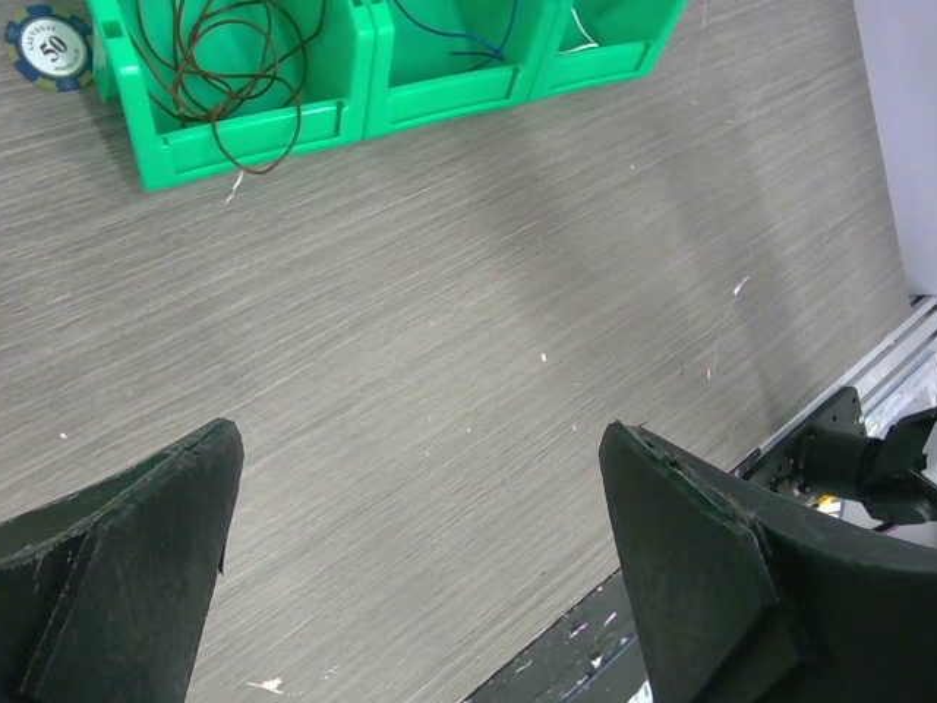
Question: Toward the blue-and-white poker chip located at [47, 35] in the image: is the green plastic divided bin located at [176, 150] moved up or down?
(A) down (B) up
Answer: B

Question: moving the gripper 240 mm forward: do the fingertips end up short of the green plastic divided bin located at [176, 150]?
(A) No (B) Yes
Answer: A

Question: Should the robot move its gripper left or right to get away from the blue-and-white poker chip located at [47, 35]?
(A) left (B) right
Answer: B

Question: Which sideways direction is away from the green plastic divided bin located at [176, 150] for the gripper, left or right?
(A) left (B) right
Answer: B

